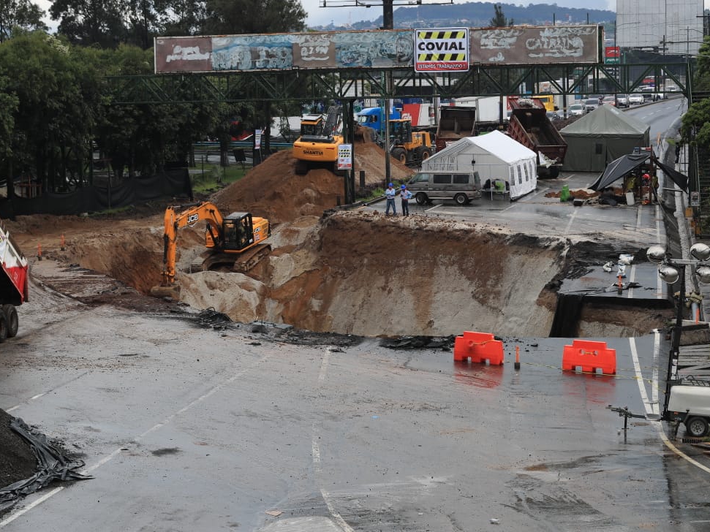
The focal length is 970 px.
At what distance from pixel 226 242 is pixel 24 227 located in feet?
34.3

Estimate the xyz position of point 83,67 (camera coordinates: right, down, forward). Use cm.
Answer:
(-1373, -1005, 4915)

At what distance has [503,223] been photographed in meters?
40.4

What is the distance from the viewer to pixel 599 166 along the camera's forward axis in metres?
59.8

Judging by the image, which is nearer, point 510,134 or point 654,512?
point 654,512

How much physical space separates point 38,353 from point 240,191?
3419 cm

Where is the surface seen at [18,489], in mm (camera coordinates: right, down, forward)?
(-4900, 3255, 14164)

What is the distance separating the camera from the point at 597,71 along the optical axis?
151ft

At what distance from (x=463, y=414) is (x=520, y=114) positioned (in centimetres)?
4306

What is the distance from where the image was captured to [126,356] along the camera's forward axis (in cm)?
2405

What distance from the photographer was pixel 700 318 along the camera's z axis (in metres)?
26.3

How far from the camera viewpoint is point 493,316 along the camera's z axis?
111 feet

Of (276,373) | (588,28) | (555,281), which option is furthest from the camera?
(588,28)

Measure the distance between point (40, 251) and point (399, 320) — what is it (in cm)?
1444

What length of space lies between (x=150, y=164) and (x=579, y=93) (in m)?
26.0

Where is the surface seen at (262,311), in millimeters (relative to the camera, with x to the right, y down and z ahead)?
(-3661, 1817, 38474)

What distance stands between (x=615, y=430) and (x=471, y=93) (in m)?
31.3

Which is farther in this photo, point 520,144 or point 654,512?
point 520,144

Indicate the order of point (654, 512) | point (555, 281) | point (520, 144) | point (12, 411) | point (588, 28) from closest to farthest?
point (654, 512), point (12, 411), point (555, 281), point (588, 28), point (520, 144)

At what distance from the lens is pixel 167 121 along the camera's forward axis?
56.0m

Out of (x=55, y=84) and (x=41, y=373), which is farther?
(x=55, y=84)

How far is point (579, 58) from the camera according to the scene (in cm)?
4548

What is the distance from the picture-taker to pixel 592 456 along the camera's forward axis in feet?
54.0
